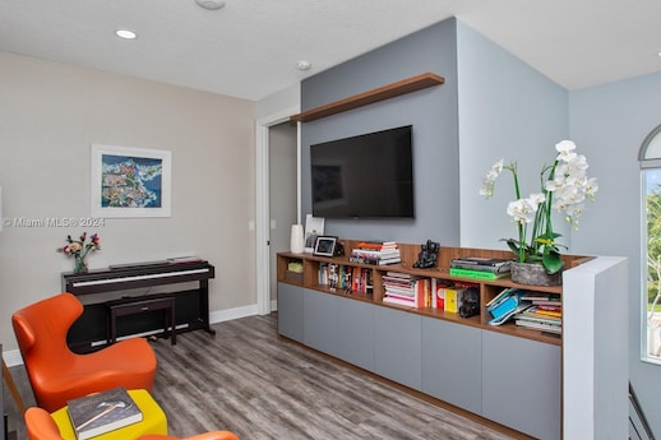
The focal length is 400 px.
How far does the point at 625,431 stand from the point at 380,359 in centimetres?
159

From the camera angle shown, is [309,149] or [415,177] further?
[309,149]

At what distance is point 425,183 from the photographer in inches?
124

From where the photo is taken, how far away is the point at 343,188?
3.75m

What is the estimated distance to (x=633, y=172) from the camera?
435cm

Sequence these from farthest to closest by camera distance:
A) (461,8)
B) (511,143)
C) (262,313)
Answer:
(262,313) → (511,143) → (461,8)

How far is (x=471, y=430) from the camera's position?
2.35 meters

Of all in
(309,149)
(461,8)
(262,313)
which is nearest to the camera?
(461,8)

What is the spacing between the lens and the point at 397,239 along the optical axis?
133 inches

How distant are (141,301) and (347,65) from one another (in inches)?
119

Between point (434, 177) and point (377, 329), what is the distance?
1257mm

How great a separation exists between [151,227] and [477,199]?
3374mm

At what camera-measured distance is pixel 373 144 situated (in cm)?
345

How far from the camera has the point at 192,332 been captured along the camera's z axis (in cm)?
444

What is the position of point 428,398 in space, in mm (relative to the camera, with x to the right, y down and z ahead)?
(677, 1232, 2706)

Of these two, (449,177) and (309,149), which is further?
(309,149)

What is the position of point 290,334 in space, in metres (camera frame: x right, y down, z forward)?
(-0.39, 1.13, 3.92)

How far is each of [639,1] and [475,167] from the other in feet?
5.17

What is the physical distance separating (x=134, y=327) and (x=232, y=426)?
2.24 meters

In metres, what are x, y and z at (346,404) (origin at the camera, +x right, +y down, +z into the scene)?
(0.11, 1.26, 2.71)

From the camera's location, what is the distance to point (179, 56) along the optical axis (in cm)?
373

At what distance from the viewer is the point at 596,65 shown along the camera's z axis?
3.95 metres
